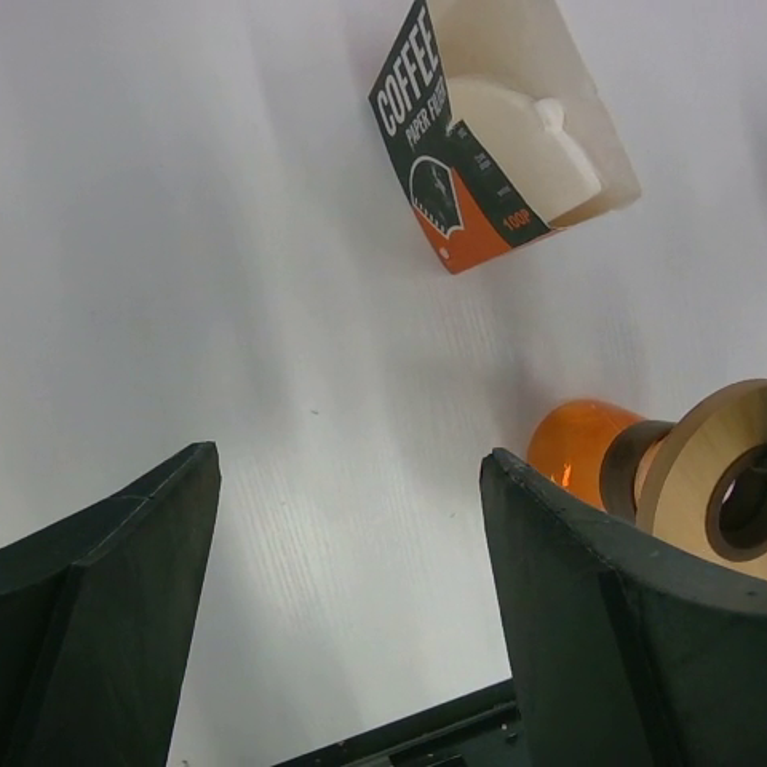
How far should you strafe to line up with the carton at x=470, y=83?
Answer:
The off-center distance of the carton at x=470, y=83 from the gripper centerline is 2.7 inches right.
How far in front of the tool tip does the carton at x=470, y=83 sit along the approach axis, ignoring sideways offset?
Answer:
Depth-wise, along the approach, the carton at x=470, y=83 lies in front of the fingers by 10.7 inches.
